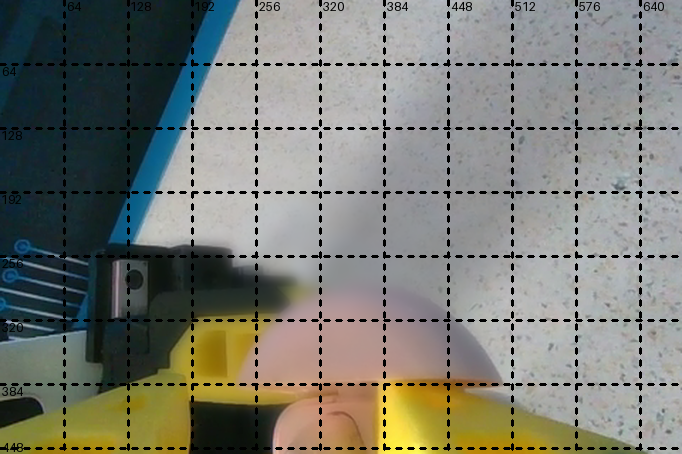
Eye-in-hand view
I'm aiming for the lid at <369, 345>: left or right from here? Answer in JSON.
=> {"value": "right"}
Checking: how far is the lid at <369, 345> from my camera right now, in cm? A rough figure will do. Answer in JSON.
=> {"value_cm": 9}
